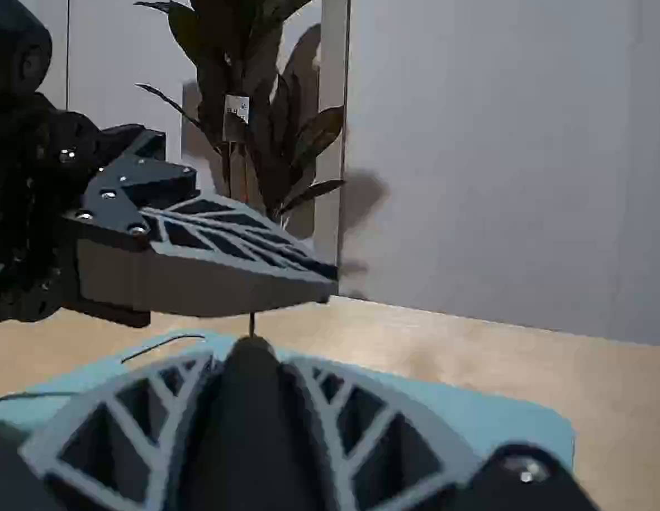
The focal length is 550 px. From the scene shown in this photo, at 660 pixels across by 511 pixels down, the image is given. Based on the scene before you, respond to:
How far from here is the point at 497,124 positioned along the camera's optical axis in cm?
154.0

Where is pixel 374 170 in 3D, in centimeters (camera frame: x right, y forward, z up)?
(14.6, 170.6, 25.9)

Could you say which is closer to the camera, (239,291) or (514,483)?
(514,483)

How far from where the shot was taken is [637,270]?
127.9 cm

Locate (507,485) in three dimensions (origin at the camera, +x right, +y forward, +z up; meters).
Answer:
(0.022, 0.069, -0.028)

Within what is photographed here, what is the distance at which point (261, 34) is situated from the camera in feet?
4.574

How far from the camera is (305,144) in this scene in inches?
58.73

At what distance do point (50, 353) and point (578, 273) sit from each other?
1443mm

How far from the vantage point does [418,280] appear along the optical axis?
1.705 meters

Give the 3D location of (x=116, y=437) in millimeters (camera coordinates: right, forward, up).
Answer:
(-32, 80, -28)

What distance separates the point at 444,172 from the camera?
1621 millimetres

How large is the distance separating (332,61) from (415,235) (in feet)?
1.904

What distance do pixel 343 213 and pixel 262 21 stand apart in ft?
2.169

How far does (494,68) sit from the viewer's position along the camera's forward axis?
151.3 centimetres

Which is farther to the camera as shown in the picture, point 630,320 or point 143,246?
point 630,320

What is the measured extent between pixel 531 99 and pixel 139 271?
4.989 ft

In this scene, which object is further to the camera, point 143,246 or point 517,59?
point 517,59

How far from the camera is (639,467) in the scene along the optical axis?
10.59 inches

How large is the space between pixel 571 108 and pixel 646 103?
25.6cm

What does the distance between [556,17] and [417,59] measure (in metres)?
0.392

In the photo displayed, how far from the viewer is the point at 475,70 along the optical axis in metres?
1.535

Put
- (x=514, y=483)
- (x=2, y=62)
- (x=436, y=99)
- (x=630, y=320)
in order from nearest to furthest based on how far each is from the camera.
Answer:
1. (x=514, y=483)
2. (x=2, y=62)
3. (x=630, y=320)
4. (x=436, y=99)

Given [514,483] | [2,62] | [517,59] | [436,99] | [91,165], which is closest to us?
[514,483]
